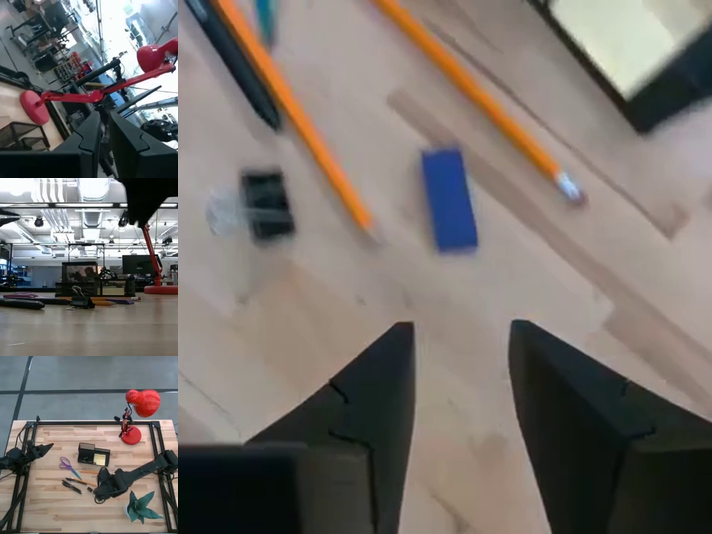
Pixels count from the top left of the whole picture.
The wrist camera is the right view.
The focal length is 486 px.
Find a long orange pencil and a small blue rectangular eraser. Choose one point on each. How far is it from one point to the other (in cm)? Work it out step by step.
Long orange pencil: at (477, 98), depth ≈ 23.6 cm
Small blue rectangular eraser: at (448, 199), depth ≈ 23.2 cm
Difference across the image ≈ 5.2 cm
Depth difference = 23.6 − 23.2 = 0.4 cm
Total distance = √(difference across the image² + depth difference²) = √(5.2² + 0.4²) = 5.2 cm
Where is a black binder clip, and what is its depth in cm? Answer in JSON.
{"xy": [263, 201], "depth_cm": 22.8}
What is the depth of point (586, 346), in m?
0.243
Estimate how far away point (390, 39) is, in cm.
23.7
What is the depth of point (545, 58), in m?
0.242
